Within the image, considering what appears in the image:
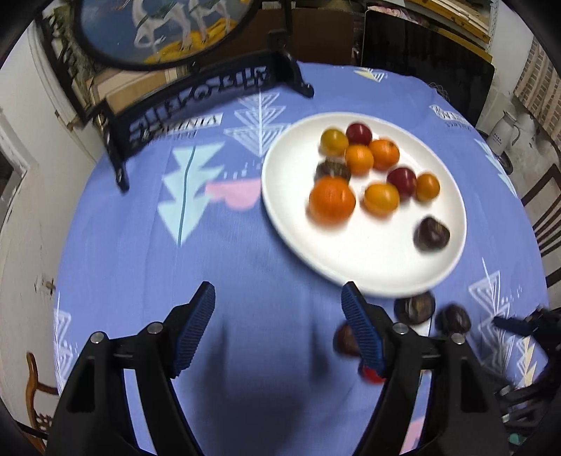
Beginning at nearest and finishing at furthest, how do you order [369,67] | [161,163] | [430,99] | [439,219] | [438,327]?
1. [438,327]
2. [439,219]
3. [161,163]
4. [430,99]
5. [369,67]

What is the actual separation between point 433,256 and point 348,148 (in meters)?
0.160

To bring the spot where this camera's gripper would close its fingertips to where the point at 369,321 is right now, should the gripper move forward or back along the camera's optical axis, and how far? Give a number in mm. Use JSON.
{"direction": "back", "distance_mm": 52}

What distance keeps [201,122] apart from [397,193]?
13.17 inches

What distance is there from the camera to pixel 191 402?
146 mm

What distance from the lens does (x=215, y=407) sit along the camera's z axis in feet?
0.475

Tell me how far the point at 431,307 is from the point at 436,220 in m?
0.096

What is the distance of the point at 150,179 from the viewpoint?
277 mm

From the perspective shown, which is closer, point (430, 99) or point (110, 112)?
point (110, 112)

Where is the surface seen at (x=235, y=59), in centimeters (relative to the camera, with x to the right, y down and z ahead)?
(-7.3, -30.1, 28.6)

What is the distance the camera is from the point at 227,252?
219mm

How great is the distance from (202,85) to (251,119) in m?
0.113

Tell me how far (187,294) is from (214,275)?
0.114ft

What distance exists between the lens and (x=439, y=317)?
0.171m

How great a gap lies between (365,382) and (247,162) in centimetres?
29.1

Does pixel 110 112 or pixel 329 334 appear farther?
pixel 110 112

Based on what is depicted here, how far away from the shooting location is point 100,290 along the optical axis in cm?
19.8

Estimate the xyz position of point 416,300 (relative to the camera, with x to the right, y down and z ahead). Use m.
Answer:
(0.131, 0.067, 0.165)

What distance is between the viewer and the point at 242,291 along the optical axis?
0.655 feet

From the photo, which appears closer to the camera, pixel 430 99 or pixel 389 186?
pixel 389 186

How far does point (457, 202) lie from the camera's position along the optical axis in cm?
20.2

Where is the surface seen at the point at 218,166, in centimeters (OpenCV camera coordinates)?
(-8.0, -8.6, 27.5)

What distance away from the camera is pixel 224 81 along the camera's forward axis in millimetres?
314

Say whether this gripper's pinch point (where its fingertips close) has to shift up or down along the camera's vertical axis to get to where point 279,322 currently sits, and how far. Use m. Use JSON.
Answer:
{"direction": "down", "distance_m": 0.049}

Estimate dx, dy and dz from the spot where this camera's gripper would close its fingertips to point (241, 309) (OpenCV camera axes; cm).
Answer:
(-3.4, 4.0, 6.1)

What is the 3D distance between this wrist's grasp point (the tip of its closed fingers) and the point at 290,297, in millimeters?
72

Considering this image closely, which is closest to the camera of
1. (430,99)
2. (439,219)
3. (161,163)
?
(439,219)
